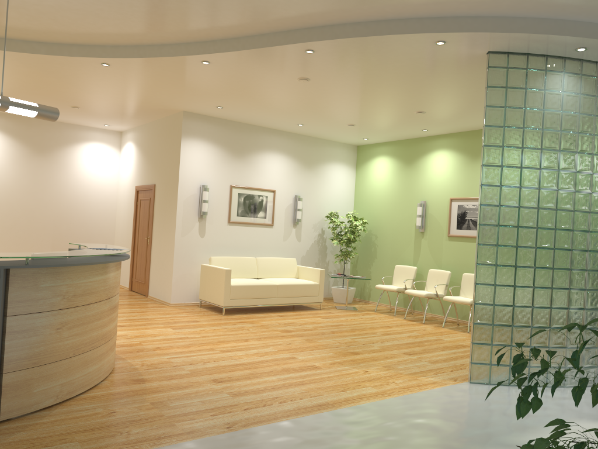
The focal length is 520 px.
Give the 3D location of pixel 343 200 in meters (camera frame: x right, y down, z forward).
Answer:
(0.95, -0.52, 11.14)

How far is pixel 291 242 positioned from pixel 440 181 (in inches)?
122

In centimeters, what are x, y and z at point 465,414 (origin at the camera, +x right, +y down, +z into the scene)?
(137, 157, 427)

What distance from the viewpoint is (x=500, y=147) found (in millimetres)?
5224

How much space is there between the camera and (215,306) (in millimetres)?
8491

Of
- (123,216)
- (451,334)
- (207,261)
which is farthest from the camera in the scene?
(123,216)

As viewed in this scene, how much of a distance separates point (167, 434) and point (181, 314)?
184 inches

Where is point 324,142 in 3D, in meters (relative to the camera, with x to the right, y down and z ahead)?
(0.53, -1.70, 10.78)

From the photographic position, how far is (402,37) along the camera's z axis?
500cm

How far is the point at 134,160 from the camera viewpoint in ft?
35.1

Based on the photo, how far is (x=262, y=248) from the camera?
9926 mm

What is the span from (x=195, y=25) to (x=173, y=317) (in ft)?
14.2

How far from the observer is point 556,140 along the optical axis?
207 inches

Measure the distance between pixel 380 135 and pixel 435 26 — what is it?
515 centimetres

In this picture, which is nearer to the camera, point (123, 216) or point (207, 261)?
point (207, 261)

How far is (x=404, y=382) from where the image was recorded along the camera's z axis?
5.09 m

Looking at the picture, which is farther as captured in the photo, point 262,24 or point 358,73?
point 358,73

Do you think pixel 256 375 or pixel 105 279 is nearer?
pixel 105 279

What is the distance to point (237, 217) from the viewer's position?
9.57 m

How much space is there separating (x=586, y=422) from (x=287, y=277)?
6.14m

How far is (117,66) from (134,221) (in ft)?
14.6

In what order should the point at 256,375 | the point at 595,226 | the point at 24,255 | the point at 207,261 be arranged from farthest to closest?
1. the point at 207,261
2. the point at 595,226
3. the point at 256,375
4. the point at 24,255

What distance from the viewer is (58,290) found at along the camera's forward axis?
386cm
